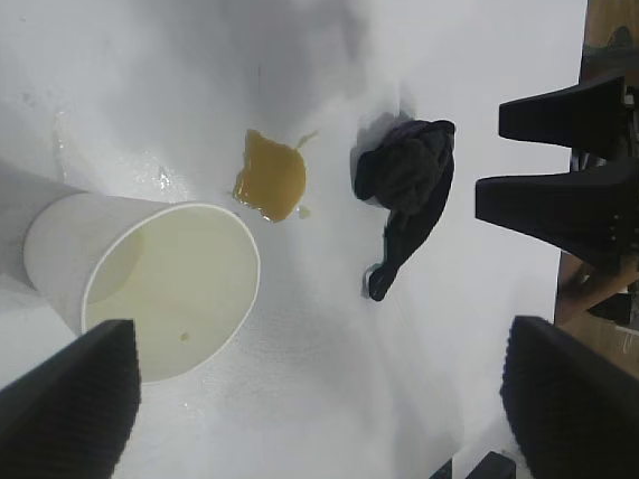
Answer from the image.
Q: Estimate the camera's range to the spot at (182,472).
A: 13.0 inches
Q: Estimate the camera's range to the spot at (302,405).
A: 15.7 inches
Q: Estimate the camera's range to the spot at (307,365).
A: 15.4 inches
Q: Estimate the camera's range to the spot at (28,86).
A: 9.0 inches
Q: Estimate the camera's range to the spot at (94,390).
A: 4.0 inches
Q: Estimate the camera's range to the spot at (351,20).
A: 14.1 inches
